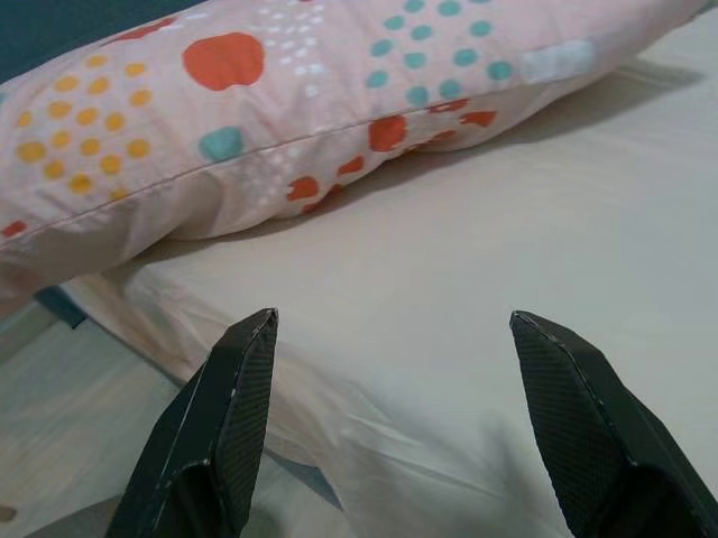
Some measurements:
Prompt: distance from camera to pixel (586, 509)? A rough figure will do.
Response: 8 centimetres.

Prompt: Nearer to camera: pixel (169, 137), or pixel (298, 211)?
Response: Pixel (169, 137).

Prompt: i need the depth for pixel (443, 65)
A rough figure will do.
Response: 29 centimetres.

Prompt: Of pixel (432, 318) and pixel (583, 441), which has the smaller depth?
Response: Pixel (583, 441).

